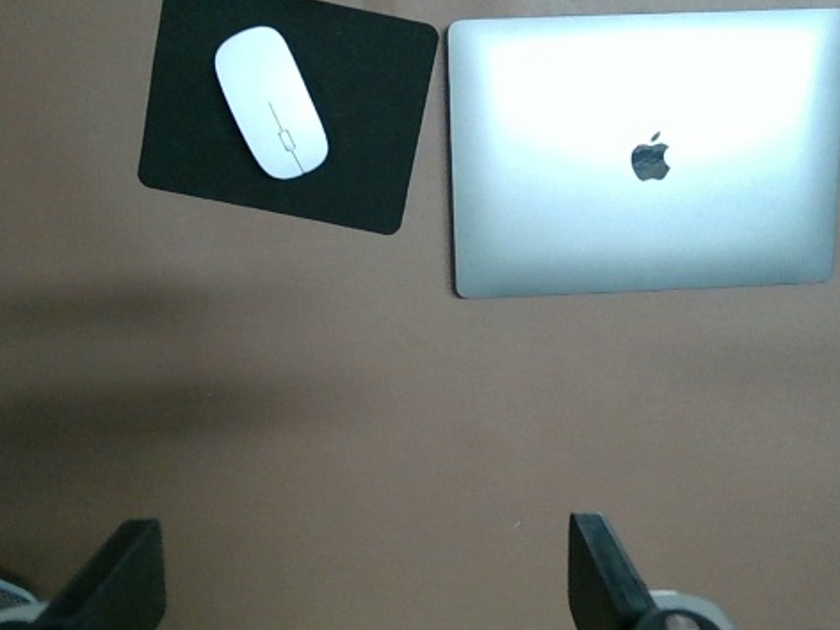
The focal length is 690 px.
Q: fingertip offset to the laptop near 639,152 in gripper frame?
[A] 18.3 centimetres right, 12.1 centimetres up and 37.6 centimetres forward [B] 18.3 centimetres left, 12.1 centimetres down and 37.6 centimetres forward [C] 18.3 centimetres left, 12.1 centimetres up and 37.6 centimetres forward [D] 18.3 centimetres right, 12.1 centimetres down and 37.6 centimetres forward

A

